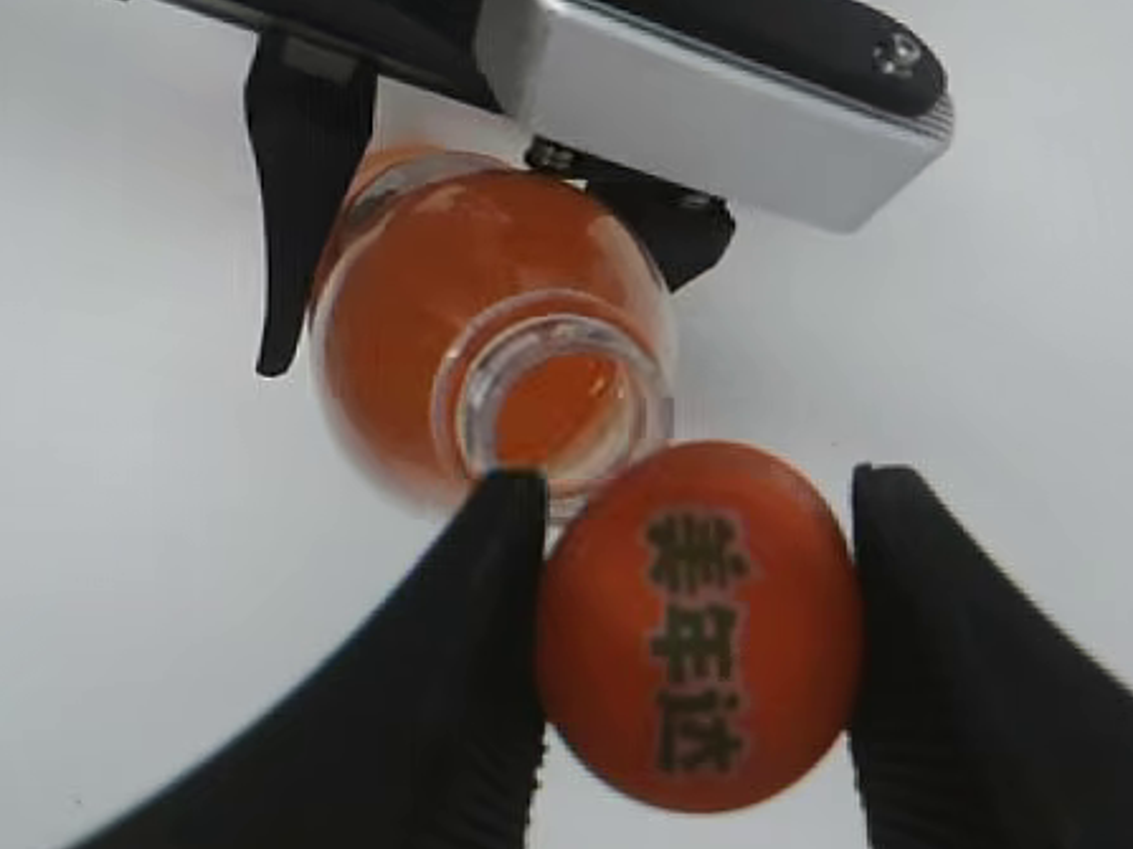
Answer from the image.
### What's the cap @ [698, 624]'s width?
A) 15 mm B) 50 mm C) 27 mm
C)

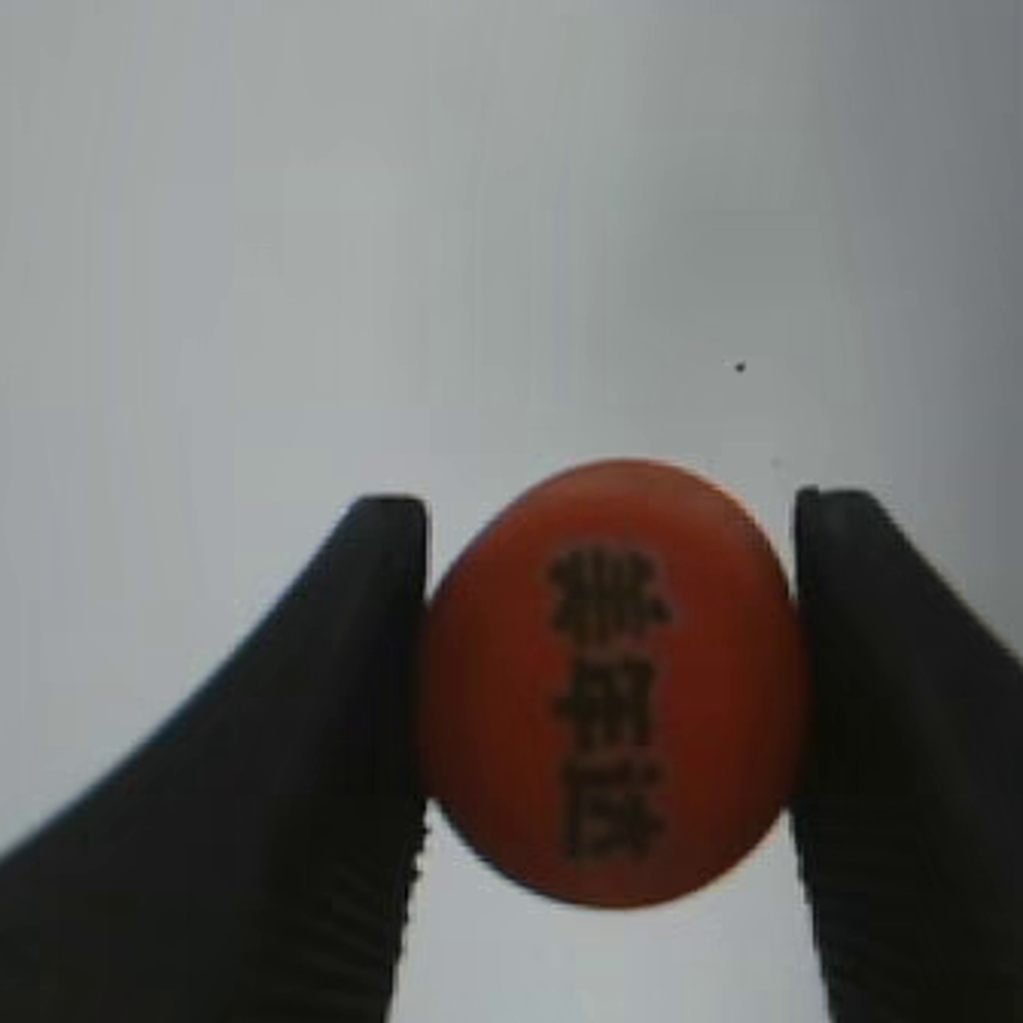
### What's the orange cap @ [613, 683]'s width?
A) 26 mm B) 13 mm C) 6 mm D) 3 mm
A)

